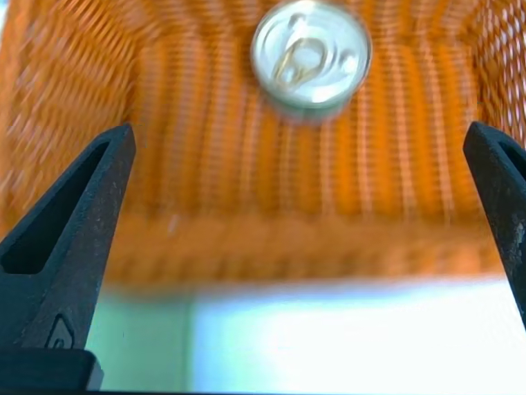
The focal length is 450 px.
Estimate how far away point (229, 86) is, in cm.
29.7
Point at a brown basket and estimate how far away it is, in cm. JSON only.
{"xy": [272, 200], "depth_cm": 27.0}
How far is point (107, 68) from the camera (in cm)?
28.1
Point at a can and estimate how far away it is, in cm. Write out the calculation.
Pixel: (312, 43)
Opposite edges: (272, 103), (345, 8)
Apparent span = √((345 - 272)² + (103 - 8)²) = 120 px
Actual span ≈ 7.6 cm
Distance from the camera = focal length × actual span / apparent span = 450 × 7.6 / 120 = 28.5 cm
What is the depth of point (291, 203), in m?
0.269
